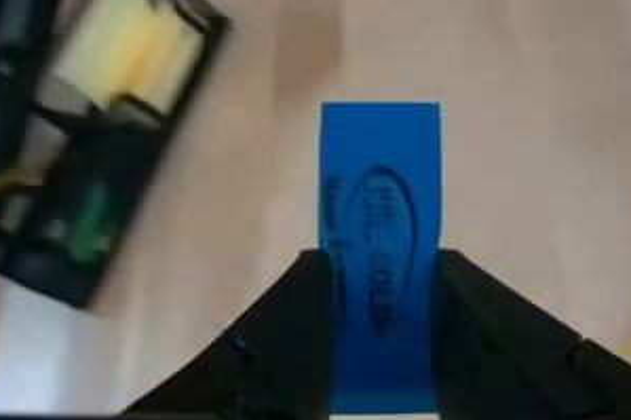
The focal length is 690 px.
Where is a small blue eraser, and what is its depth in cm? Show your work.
Position in the image: (376, 233)
Endpoints: (379, 104), (379, 412)
Size in pixels = 412 - 104 = 308 px
Real size: about 5.1 cm
Distance = focal length * real size / size in pixels = 690 * 5.1 / 308 = 11.4 cm
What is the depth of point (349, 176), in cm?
11.5
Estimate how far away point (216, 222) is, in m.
0.374
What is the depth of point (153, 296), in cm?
37.4
